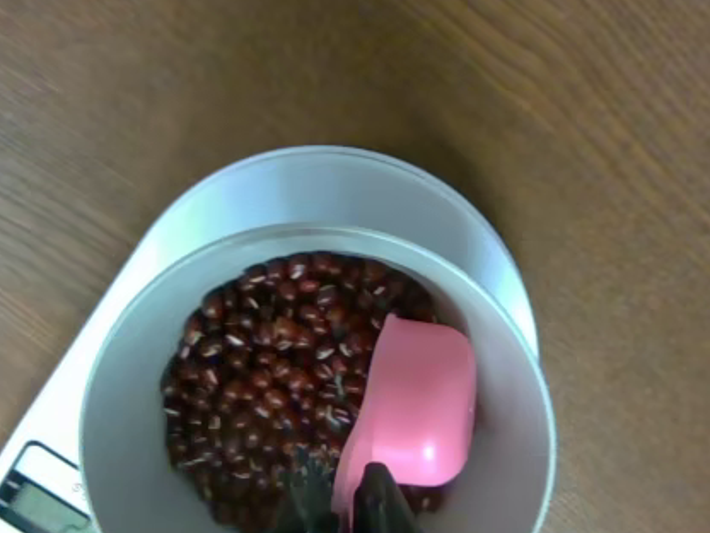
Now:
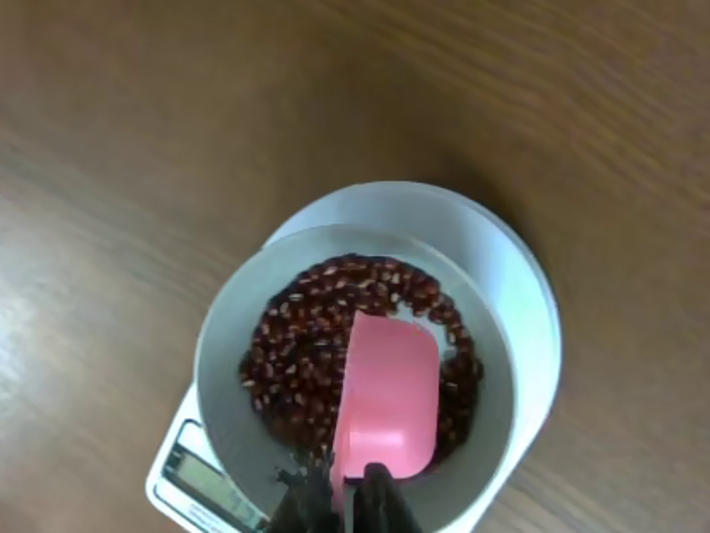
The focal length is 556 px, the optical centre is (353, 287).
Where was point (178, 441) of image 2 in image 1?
[16, 468]
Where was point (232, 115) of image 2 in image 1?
[123, 11]
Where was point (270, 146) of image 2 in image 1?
[177, 67]
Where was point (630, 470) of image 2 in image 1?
[574, 510]
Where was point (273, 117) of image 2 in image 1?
[185, 25]
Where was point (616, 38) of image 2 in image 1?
[644, 6]
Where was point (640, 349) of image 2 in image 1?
[607, 381]
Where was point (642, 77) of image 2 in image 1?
[663, 62]
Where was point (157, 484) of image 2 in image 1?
out of view
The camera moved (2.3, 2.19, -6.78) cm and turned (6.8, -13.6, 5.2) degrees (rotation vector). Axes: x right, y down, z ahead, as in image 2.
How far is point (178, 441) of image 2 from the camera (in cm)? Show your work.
In image 1: (16, 468)
Lens distortion: small
With the camera's turn undone = (16, 468) rotated by (-6.8, 13.6, -5.2) degrees = (184, 544)
Shift in y = 544 - 441 = 103 px
Pixels from centre = 544 - 287 = 257 px
Depth = (focal length × move down - pixels from centre × move ahead) / shift = (556 × 2.19 - 257 × (-6.78)) / 103 = (1217.64 - (-1742.46)) / 103 = 2960.1 / 103 = 28.7 cm
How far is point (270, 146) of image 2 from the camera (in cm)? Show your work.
In image 1: (177, 67)
Lens distortion: small
With the camera's turn undone = (177, 67) rotated by (-6.8, 13.6, -5.2) degrees = (304, 158)
Shift in x = 304 - 270 = 34 px
Pixels from centre = 304 - 353 = -49 px
Depth = (focal length × move right - pixels from centre × move ahead) / shift = (556 × 2.3 - (-49) × (-6.78)) / 34 = (1278.8 - 332.22) / 34 = 946.58 / 34 = 27.8 cm
